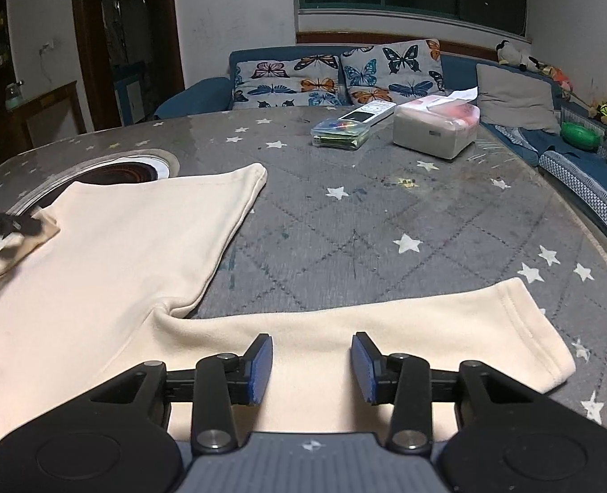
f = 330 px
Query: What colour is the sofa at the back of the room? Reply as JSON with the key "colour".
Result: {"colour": "blue"}
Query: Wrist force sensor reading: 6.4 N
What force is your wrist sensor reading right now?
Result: 6.4 N
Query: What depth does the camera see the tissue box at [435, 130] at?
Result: 14.4 in
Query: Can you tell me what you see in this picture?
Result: A cream garment is spread out on a grey table patterned with stars, in front of my gripper, with a tissue pack and a few small items further back and a blue sofa with cushions behind.
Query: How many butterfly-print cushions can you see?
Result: I can see two butterfly-print cushions.
